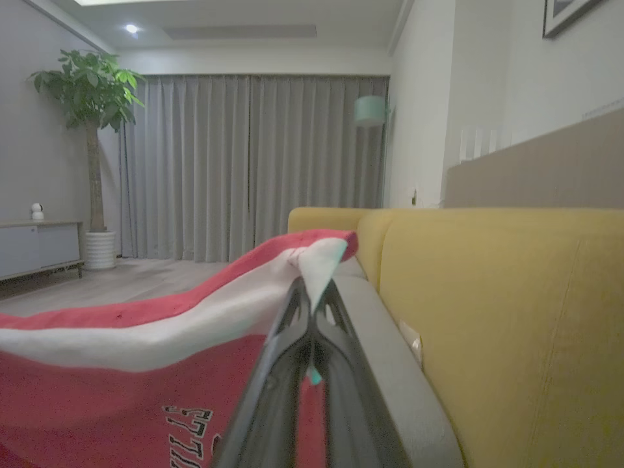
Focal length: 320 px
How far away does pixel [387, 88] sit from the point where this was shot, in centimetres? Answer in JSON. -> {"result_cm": 361.1}
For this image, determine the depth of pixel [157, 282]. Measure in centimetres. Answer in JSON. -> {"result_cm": 269.6}
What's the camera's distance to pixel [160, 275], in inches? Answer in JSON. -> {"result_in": 116.6}
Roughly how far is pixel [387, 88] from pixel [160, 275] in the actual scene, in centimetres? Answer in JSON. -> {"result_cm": 304.8}
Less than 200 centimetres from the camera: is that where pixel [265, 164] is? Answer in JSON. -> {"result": false}
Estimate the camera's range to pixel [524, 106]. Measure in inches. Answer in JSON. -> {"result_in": 56.9}
